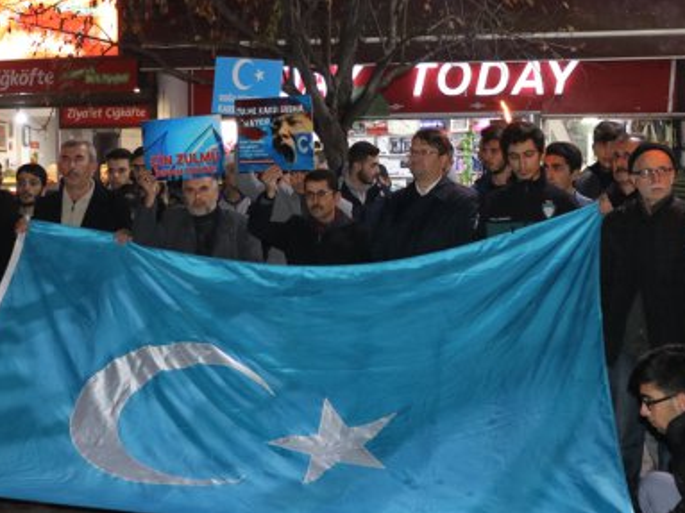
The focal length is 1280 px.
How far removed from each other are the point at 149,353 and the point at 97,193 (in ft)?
7.05

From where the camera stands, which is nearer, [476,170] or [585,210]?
[585,210]

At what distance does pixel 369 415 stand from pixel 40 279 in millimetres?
1902

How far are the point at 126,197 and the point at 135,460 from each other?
9.34 feet

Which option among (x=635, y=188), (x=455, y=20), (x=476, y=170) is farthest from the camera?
(x=476, y=170)

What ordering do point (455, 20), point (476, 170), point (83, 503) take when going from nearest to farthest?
point (83, 503), point (455, 20), point (476, 170)

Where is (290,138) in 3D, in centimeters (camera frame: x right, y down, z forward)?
(-36, -82, 886)

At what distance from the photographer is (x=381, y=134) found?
1957 centimetres

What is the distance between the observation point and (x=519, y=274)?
19.7ft

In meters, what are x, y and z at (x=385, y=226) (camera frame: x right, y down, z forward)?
(0.26, -0.18, 7.72)

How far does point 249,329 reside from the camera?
6204 millimetres

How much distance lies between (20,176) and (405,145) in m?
9.63

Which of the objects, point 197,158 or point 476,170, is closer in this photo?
point 197,158

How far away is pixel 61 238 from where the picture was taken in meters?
6.63

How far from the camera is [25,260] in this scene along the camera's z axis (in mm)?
6613

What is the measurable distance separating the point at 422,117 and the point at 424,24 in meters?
2.32

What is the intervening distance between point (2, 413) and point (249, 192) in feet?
16.5

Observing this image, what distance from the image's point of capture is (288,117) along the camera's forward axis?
29.1 ft

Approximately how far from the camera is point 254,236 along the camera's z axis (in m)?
8.08

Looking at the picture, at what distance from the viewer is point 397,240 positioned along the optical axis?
7.61 meters

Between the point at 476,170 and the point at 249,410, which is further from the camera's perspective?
the point at 476,170

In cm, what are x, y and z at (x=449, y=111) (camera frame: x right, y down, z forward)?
(158, -214, 1902)

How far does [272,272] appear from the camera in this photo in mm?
6268
